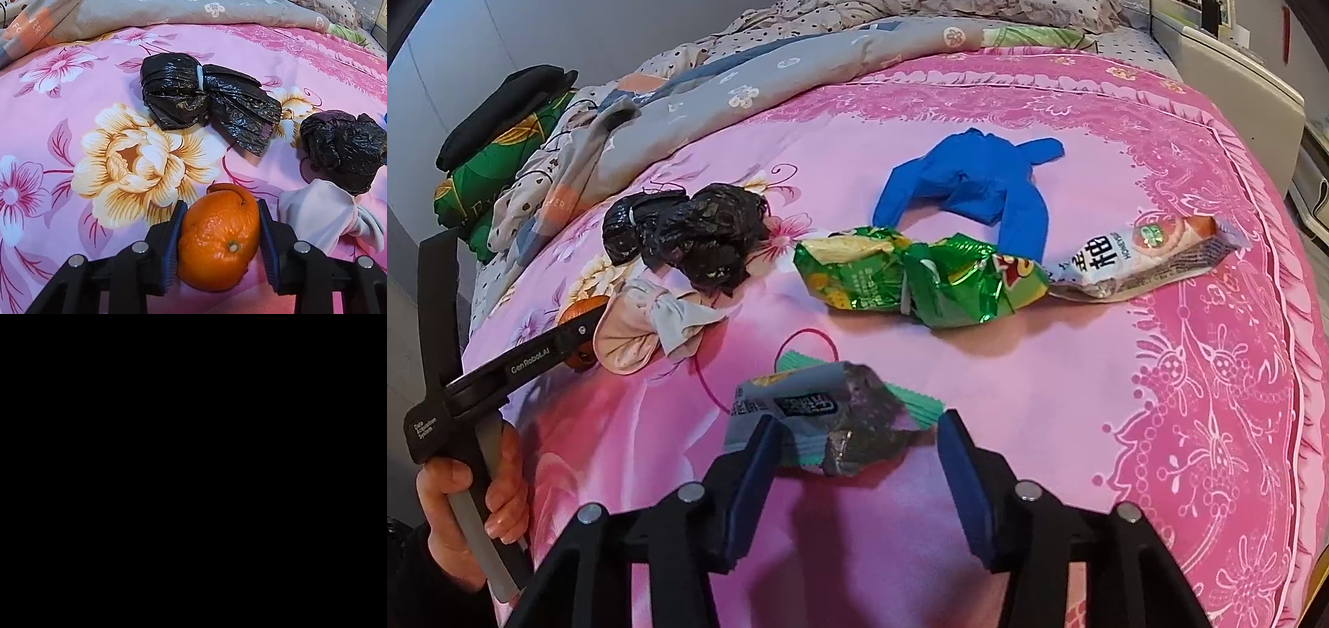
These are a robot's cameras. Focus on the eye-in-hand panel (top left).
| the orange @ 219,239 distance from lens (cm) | 8.7 |
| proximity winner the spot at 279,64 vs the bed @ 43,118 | bed @ 43,118 |
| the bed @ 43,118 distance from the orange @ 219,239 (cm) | 16.4 |
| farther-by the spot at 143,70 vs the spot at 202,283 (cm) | 8.2 |
